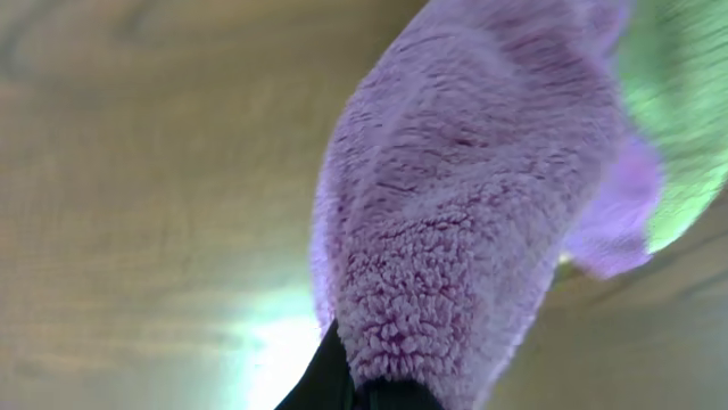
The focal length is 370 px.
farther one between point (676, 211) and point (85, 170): point (85, 170)
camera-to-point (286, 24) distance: 247 mm
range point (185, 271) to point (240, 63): 156 mm
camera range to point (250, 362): 273 mm
